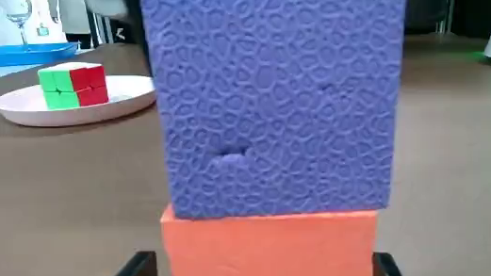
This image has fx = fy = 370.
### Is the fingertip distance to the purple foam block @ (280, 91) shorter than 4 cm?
No.

